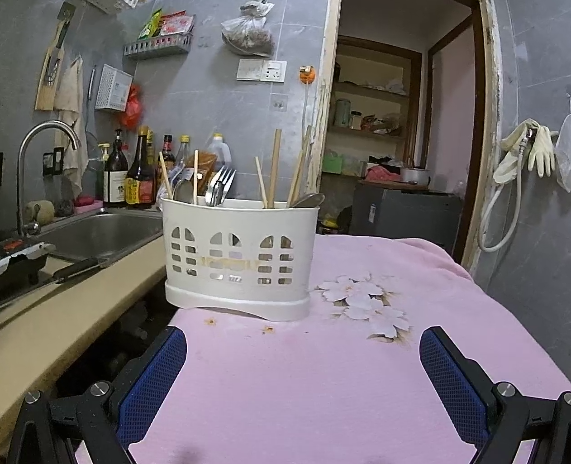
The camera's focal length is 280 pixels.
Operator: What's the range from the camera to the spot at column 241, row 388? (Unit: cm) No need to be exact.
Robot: 20 cm or so.
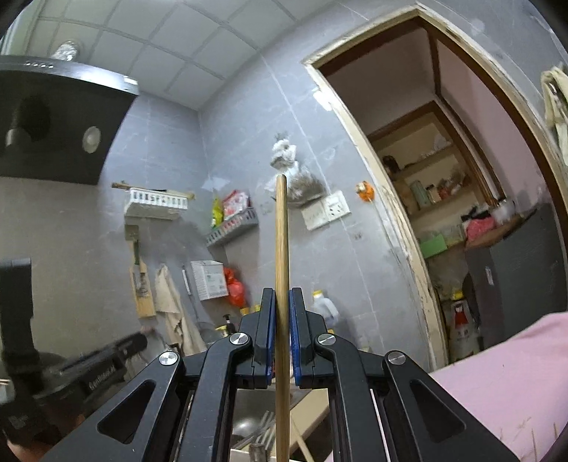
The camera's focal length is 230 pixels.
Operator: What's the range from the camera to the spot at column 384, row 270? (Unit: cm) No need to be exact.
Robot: 68 cm or so.
